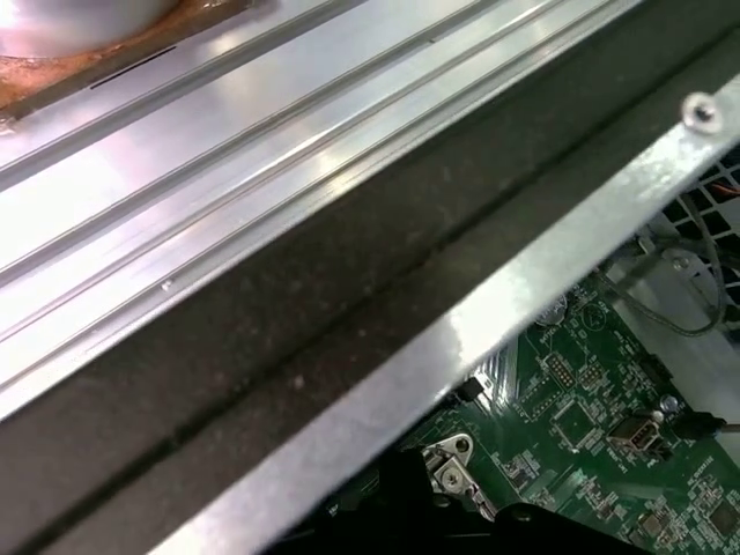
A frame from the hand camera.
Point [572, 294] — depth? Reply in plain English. In this image, the depth of point [572, 294] is roughly 208 millimeters.
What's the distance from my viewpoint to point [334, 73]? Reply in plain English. From where the picture was taken, point [334, 73] is about 233 millimeters away.
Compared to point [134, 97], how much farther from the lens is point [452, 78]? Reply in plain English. From the camera, point [452, 78] is more distant than point [134, 97] by 33 millimeters.
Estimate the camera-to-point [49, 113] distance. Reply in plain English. Along the camera's viewing axis, point [49, 113] is 203 millimeters out.
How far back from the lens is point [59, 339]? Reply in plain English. From the viewpoint of this photo, point [59, 339] is 187 millimeters away.
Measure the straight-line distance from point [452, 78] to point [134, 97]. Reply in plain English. Point [134, 97] lies at a distance from point [452, 78] of about 160 millimeters.
